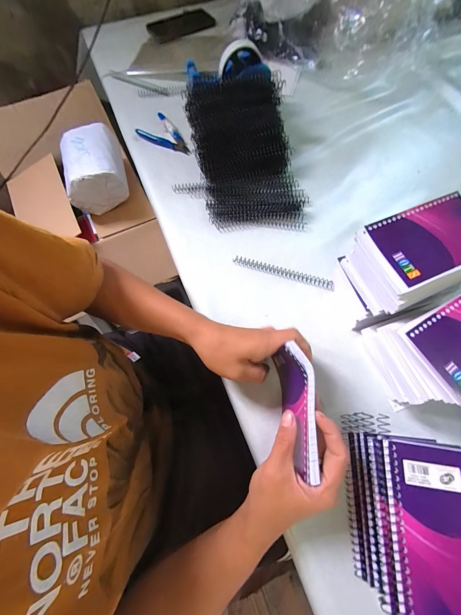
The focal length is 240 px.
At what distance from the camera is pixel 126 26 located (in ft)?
2.029

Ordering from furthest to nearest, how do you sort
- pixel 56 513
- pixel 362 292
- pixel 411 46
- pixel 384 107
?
pixel 384 107
pixel 411 46
pixel 362 292
pixel 56 513

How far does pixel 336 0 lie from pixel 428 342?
1.980 feet

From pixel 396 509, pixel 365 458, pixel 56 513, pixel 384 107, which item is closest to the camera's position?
pixel 56 513

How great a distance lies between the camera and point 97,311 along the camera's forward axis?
31.8 cm

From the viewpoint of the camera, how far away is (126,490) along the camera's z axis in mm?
247

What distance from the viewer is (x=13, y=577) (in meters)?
0.148

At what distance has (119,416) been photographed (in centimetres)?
26.1

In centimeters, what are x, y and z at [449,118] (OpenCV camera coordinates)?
(46.7, -40.4, 50.4)

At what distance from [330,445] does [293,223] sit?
326 mm

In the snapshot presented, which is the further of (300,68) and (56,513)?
(300,68)

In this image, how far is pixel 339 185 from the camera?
0.441 metres

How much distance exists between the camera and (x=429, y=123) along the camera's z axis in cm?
48.7

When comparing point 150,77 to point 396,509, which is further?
point 150,77

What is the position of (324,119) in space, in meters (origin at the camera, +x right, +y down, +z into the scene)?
(0.199, -0.398, 0.501)

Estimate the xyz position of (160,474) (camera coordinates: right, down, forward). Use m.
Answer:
(-0.108, 0.257, 0.362)

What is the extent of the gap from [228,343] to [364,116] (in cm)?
57.9

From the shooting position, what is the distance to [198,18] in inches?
25.30

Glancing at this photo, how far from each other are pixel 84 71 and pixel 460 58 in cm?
89.9

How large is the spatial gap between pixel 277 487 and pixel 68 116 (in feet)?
2.991

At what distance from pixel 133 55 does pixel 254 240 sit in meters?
0.639

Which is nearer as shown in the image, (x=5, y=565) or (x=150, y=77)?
(x=5, y=565)

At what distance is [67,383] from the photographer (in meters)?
0.215
